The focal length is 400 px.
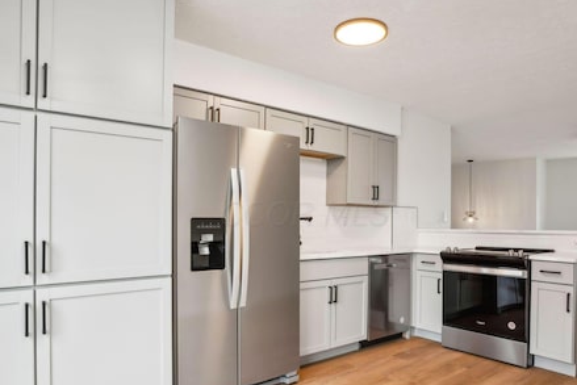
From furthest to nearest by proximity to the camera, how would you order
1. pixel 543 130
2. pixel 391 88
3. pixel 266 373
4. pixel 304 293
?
pixel 543 130 > pixel 391 88 > pixel 304 293 > pixel 266 373

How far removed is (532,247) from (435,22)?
98.3 inches

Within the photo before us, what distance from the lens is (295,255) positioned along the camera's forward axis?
2.87 m

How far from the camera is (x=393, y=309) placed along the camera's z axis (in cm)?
391

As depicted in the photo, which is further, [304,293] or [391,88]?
[391,88]

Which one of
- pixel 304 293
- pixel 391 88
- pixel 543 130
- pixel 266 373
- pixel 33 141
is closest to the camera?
pixel 33 141

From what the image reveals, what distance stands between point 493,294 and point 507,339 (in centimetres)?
39

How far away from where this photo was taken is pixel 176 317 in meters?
2.38

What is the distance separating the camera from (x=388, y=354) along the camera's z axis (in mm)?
3600

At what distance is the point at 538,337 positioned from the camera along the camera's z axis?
320 cm

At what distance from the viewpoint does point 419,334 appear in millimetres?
4158

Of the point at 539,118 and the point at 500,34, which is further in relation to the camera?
the point at 539,118

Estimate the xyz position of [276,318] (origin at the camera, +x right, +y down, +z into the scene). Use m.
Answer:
(-0.08, 0.90, 2.76)

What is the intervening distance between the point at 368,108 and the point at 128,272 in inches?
118

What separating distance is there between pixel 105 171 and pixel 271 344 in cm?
158

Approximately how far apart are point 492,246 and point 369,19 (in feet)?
9.09

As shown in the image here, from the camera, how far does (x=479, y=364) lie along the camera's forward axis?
3328 mm

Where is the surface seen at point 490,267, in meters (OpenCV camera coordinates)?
(1.84, 0.68, 3.49)

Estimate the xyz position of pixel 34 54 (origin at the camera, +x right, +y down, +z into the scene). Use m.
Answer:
(-1.17, -0.63, 1.92)

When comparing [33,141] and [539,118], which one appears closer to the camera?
[33,141]

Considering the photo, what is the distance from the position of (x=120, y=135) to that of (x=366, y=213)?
297 cm

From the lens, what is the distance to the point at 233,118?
3194mm

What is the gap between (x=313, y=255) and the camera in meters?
3.40
